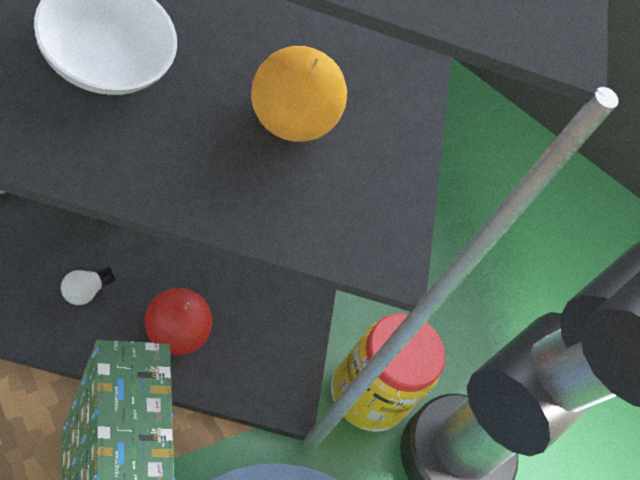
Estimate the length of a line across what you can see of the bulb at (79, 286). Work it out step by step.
True size ≈ 4.9 cm
Edge pixels: (61, 289), (108, 283)
Size in pixels = √((108 − 61)² + (289 − 283)²) = 47 px
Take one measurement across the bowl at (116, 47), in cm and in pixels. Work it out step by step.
True size ≈ 11.2 cm
Edge pixels: (39, 47), (176, 47)
Size in pixels = 176 − 39 = 137 px
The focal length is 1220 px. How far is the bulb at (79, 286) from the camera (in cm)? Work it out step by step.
Depth = focal length × true size / size in pixels = 1220 × 4.9 / 47 = 127.2 cm
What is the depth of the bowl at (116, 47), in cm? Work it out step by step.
Depth = focal length × true size / size in pixels = 1220 × 11.2 / 137 = 99.7 cm
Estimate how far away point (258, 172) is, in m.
1.006
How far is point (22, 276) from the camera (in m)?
1.214
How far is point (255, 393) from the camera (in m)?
1.231
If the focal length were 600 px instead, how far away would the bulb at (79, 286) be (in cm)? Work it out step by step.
Depth = focal length × true size / size in pixels = 600 × 4.9 / 47 = 62.6 cm
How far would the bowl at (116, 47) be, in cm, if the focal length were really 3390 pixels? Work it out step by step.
Depth = focal length × true size / size in pixels = 3390 × 11.2 / 137 = 277.1 cm
